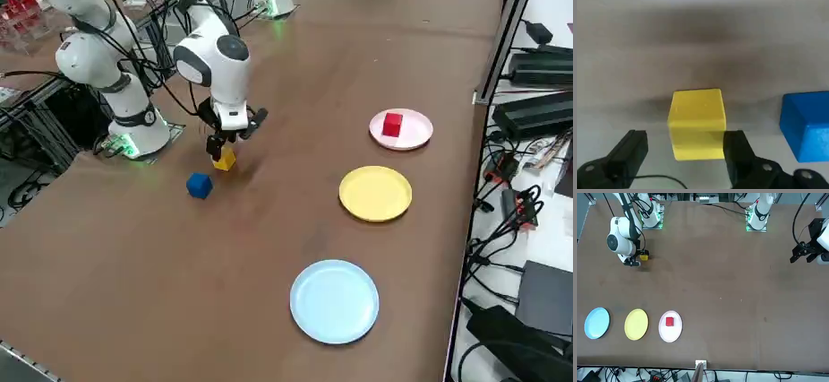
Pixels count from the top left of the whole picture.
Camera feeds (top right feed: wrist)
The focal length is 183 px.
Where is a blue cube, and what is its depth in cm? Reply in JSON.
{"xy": [814, 123], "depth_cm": 15.1}
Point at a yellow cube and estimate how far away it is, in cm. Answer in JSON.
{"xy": [697, 121], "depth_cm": 14.7}
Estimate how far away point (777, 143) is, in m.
0.228
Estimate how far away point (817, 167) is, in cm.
24.9
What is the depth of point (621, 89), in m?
0.192
